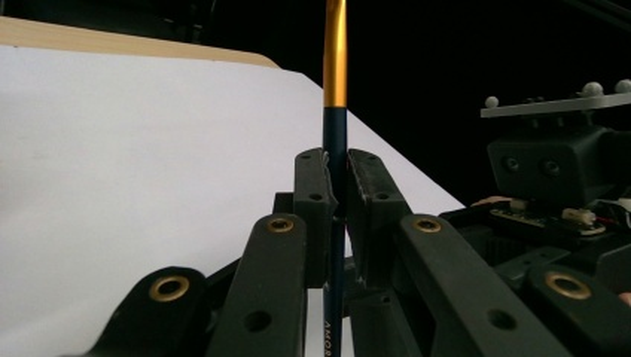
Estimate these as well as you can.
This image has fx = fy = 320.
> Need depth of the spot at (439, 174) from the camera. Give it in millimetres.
About 1023 millimetres from the camera.
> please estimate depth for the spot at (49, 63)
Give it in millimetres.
That's 280 millimetres.
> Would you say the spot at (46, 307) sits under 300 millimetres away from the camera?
yes
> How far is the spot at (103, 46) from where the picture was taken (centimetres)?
Looks like 37.9 centimetres.
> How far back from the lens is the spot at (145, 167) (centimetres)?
Roughly 24.3 centimetres.
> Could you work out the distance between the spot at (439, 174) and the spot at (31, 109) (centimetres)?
Roughly 99.2 centimetres in a straight line.
